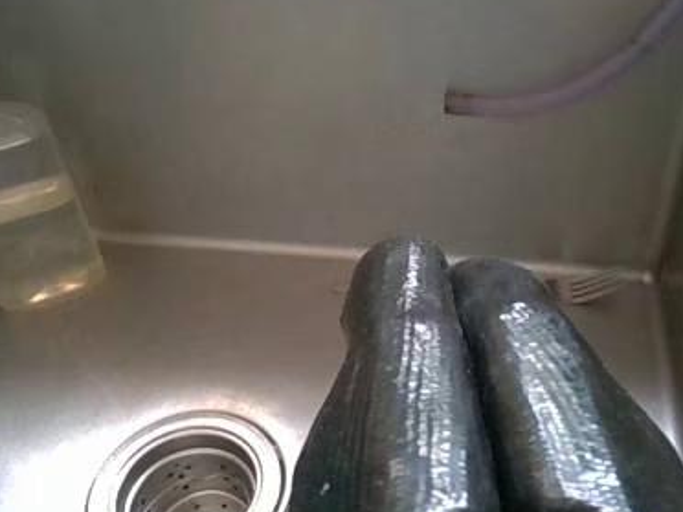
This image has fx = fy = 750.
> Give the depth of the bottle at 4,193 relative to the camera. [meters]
It's roughly 0.478 meters from the lens.
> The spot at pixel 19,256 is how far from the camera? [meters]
I'd estimate 0.504 meters.
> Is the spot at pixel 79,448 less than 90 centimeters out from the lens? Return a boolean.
True
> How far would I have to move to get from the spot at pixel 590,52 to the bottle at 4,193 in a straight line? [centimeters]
Straight line: 36.9 centimeters.
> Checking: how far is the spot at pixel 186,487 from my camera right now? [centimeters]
The spot at pixel 186,487 sits about 41.9 centimeters away.
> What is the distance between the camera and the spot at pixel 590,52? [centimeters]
That's 41.1 centimeters.
